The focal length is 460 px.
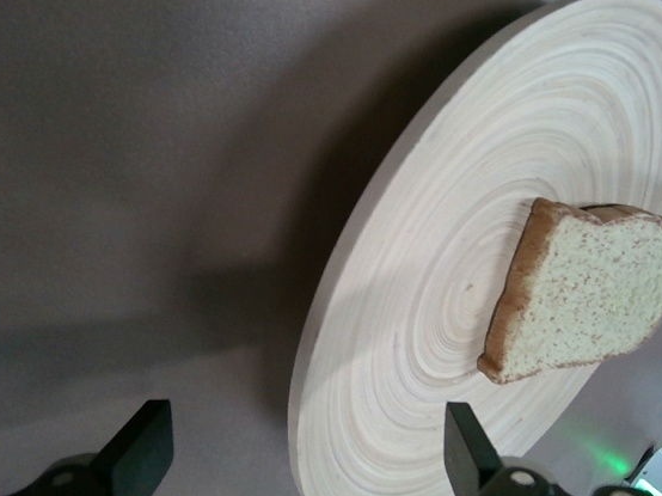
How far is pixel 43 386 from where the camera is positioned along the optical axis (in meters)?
0.148

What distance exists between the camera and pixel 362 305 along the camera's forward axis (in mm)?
184

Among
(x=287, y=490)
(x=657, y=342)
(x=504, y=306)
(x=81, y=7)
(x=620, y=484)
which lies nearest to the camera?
(x=81, y=7)

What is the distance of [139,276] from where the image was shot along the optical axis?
6.02 inches

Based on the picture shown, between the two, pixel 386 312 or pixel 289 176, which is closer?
pixel 289 176

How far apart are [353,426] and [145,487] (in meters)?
0.108

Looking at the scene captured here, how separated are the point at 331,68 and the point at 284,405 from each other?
15.4cm

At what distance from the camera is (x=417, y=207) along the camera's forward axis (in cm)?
18.1

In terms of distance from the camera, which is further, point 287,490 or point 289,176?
point 287,490

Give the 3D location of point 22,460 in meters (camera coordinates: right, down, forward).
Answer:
(-0.103, 0.071, 0.154)

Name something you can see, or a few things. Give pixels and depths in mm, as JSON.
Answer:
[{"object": "bread", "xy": [590, 291], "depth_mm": 286}]

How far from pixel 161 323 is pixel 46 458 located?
6.0 cm

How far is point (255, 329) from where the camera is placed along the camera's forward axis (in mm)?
193

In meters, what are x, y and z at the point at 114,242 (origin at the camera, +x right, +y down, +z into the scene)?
(-0.067, -0.002, 0.144)

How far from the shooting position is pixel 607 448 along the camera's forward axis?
0.745 meters

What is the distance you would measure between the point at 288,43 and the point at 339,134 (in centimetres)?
3.9

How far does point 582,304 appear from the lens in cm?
28.9

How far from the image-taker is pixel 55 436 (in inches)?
6.22
